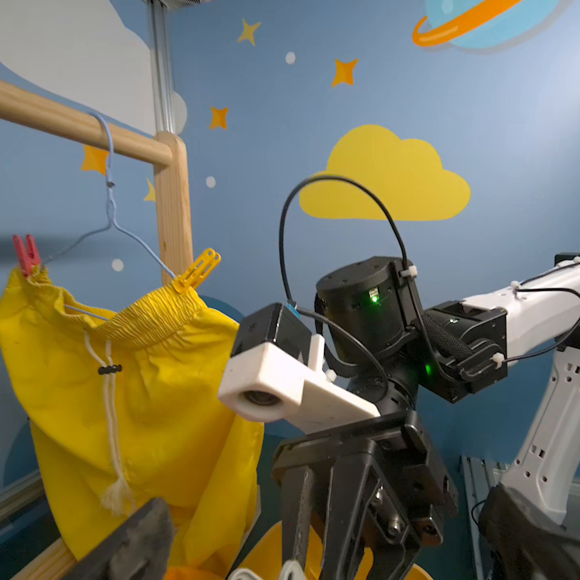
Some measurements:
the yellow clothespin left or right of hand	Left.
the white drawstring lateral offset from jaws	Left by 25.7cm.
the white drawstring camera depth	38.8cm.
fingertips to the yellow clothespin along approach axis	26.4cm.
